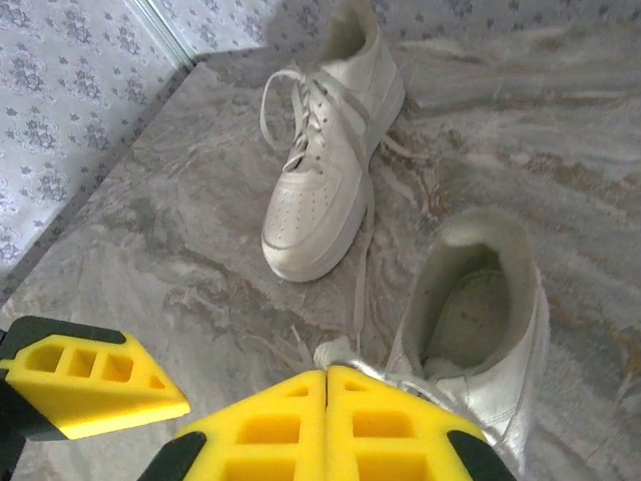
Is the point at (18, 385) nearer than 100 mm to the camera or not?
No.
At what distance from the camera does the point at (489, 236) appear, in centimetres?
~21.4 cm.
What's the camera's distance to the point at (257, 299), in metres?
~0.388 m.
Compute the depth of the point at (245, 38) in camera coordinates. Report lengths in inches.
~26.9 in.
